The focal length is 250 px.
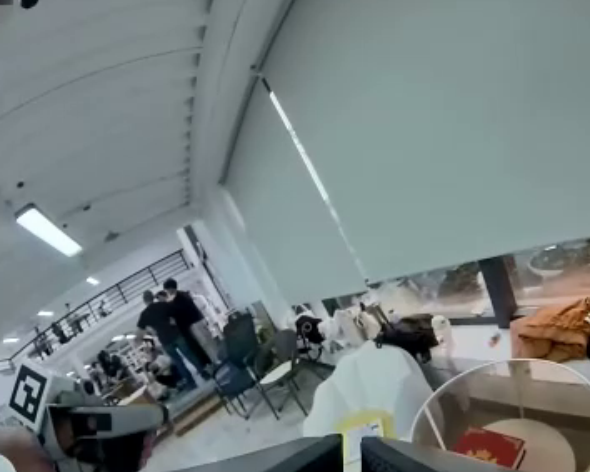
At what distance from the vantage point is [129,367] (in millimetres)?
3832

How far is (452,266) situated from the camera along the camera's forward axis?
1.042 m

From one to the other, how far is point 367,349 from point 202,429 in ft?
8.415

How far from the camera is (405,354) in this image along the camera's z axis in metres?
0.970

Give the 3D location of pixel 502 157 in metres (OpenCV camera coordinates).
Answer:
(0.714, -0.335, 0.740)

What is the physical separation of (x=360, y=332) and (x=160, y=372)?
419.1 cm

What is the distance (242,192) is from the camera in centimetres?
298.5

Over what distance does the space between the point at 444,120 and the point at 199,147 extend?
8.282 feet

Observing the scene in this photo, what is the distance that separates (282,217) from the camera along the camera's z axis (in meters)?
2.369

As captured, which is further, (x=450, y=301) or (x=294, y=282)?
(x=294, y=282)

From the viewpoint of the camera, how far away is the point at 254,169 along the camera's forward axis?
98.49 inches

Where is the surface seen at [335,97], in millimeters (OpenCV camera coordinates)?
(192, -761, 1361)

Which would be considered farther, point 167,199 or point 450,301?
point 167,199

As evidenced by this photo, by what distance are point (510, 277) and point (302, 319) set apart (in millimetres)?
1851

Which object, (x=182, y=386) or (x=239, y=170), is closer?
(x=239, y=170)

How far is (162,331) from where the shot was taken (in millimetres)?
3593

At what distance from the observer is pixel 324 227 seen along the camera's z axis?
1866 mm

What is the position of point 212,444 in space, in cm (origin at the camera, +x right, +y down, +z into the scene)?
(-96.0, 199.9, 198.6)

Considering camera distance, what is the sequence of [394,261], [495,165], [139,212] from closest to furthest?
[495,165] → [394,261] → [139,212]

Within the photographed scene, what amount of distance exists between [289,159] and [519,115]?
1507 millimetres

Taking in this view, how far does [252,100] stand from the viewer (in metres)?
2.107

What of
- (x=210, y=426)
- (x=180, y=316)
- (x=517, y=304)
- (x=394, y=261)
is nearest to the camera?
(x=517, y=304)

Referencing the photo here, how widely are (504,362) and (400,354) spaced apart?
1.513ft
